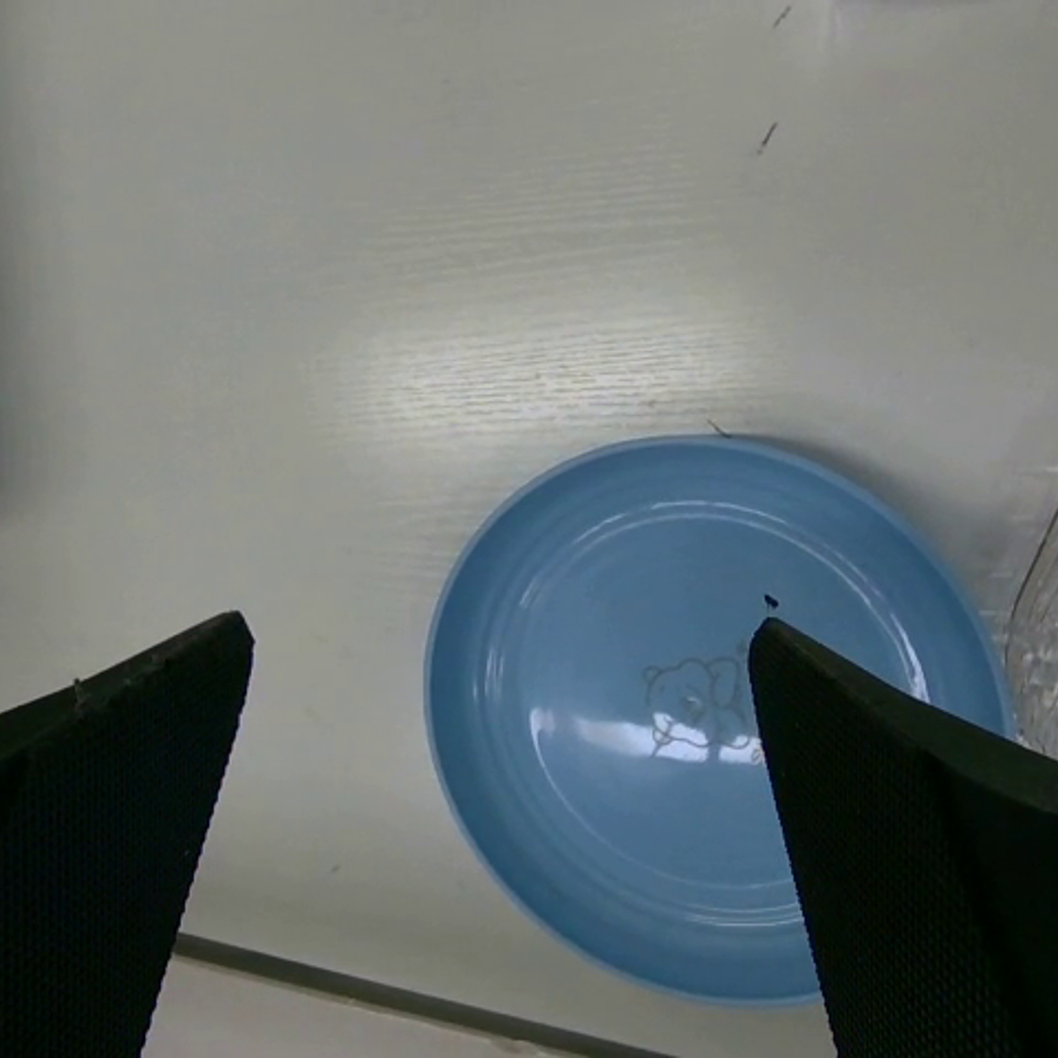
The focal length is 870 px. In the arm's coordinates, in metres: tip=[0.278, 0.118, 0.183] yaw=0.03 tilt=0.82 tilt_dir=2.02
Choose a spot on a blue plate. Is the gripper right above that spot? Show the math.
Blue plate: pixel (591, 717)
Where the gripper would land: (709, 520)
Offset right in the picture ≈ -0.043 m
Offset up in the picture ≈ -0.079 m
Picture right, in the arm's axes = (cos(yaw), sin(yaw)) = (cos(0.03), sin(0.03)) = (1.000, 0.030)
Picture up, in the arm's axes = (-sin(yaw), cos(yaw)) = (-0.030, 1.000)
Move = offset right · picture right + offset up · picture up = -0.043 · (1.000, 0.030) + (-0.079) · (-0.030, 1.000) = (-0.041, -0.080) m
Target = tip + move = (0.278, 0.118) + (-0.041, -0.080) = (0.237, 0.038) m
Distance to move = √((-0.041)² + (-0.080)²) = 0.090 m
Lined up (within 0.02 m)? 0.090 ≥ 0.02, so no
